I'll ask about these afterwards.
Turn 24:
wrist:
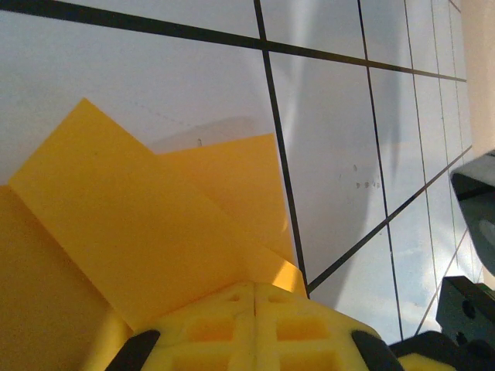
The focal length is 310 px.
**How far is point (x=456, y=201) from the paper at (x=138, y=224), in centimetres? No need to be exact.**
Approximately 41cm.

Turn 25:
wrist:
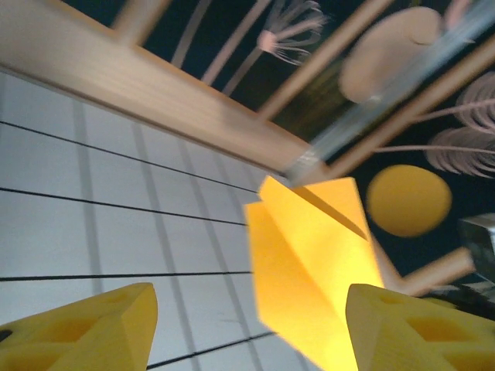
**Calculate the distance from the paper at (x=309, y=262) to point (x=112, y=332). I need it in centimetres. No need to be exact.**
Approximately 18cm.

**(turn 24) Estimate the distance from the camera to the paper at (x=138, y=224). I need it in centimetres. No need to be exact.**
Approximately 7cm.

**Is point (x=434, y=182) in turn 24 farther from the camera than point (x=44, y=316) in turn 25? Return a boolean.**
True

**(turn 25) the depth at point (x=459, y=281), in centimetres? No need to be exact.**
Approximately 65cm.

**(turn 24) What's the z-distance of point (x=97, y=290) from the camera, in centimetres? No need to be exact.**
Approximately 7cm.

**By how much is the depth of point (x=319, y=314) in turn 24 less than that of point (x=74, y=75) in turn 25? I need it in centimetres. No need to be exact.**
41cm.

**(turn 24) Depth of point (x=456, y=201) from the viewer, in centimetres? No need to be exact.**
Approximately 37cm.

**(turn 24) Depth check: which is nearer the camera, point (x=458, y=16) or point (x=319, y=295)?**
Point (x=319, y=295).

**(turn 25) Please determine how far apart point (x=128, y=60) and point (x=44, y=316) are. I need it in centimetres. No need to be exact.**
Approximately 51cm.

